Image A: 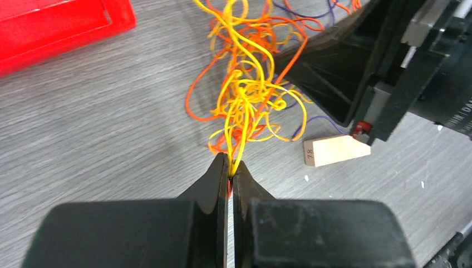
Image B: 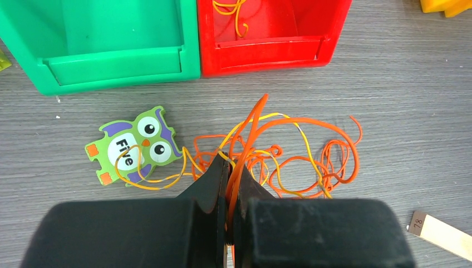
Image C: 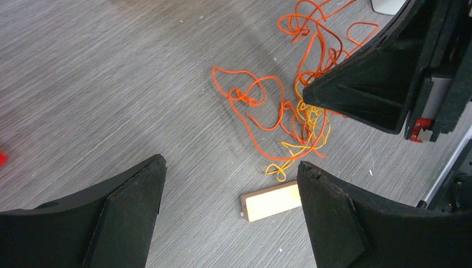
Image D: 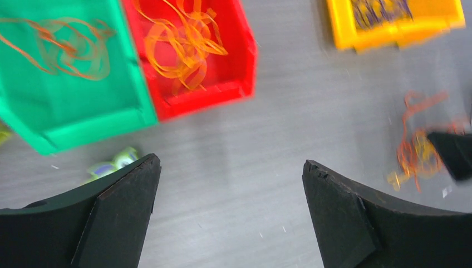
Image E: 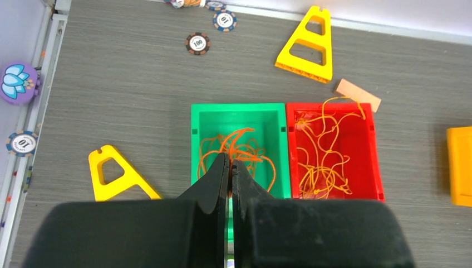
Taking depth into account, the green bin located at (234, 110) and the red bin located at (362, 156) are 0.188 meters apart.
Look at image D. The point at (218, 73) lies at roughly 0.326 meters from the camera.
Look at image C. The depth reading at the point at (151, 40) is 0.226 meters.
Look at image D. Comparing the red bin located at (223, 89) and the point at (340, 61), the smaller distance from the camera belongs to the red bin located at (223, 89).
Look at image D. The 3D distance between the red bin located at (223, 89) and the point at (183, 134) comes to 0.078 meters.
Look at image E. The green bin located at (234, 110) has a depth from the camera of 0.304 meters.
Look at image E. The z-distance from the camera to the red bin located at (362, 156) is 0.330 meters.
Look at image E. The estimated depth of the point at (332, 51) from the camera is 0.418 meters.
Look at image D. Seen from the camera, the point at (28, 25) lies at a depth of 0.272 meters.
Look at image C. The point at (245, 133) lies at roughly 0.255 meters from the camera.
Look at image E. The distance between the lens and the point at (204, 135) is 0.367 meters.
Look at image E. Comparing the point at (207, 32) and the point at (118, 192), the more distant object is the point at (207, 32).
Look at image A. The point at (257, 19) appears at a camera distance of 0.217 meters.
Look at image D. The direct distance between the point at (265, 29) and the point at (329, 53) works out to 0.109 meters.
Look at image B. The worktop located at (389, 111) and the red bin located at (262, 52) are 0.170 meters apart.
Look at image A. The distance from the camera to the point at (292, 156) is 0.233 meters.
